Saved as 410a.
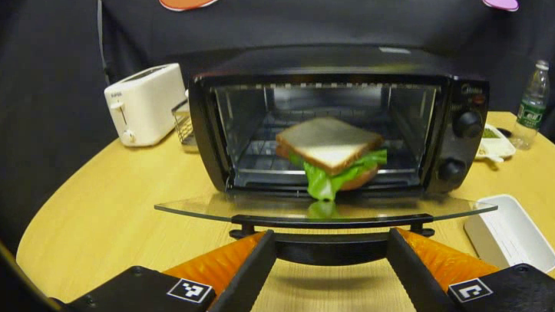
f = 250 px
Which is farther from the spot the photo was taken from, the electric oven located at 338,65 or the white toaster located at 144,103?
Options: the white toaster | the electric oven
the white toaster
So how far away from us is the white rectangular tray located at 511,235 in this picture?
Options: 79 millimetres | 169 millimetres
169 millimetres
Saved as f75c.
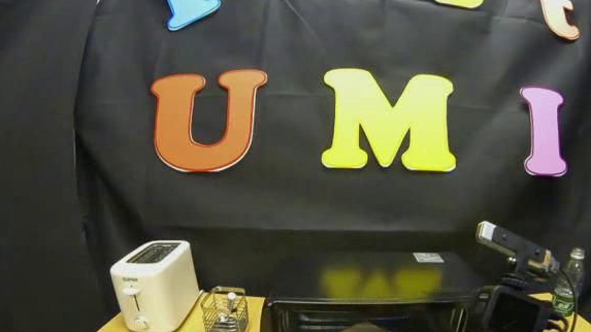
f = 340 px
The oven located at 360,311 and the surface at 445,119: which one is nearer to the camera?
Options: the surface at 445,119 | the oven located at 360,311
the oven located at 360,311
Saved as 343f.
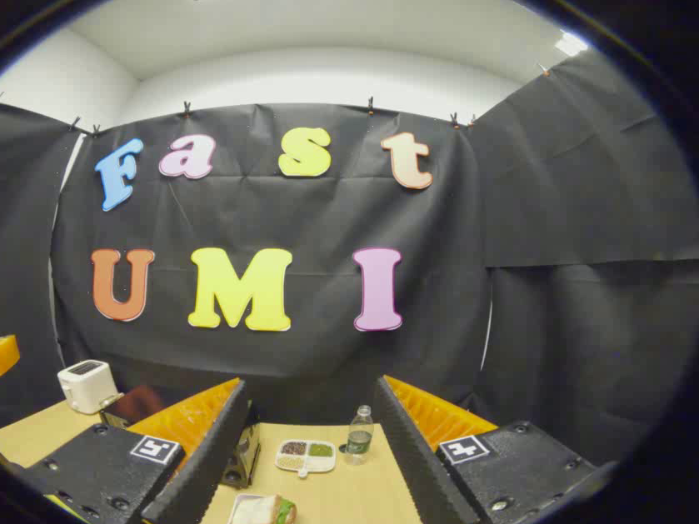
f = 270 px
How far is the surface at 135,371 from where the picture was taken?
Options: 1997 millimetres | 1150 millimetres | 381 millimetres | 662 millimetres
662 millimetres
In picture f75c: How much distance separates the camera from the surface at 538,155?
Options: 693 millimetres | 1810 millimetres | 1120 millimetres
693 millimetres
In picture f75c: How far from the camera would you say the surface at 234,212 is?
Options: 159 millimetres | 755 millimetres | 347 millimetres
755 millimetres
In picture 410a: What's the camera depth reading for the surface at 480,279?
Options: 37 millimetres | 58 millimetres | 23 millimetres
58 millimetres
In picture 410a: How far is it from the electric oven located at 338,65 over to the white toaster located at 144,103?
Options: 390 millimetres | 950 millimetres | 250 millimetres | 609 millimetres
390 millimetres
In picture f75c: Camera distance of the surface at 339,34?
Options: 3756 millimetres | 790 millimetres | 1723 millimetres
790 millimetres
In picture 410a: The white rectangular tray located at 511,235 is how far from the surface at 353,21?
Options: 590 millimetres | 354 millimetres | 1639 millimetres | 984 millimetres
590 millimetres
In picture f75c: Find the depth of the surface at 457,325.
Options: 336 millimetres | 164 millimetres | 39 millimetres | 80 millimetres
336 millimetres
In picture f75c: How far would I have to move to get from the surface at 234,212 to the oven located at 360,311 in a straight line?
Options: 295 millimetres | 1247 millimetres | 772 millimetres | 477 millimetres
477 millimetres
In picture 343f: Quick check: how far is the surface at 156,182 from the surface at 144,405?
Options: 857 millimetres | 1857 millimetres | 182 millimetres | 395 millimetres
857 millimetres
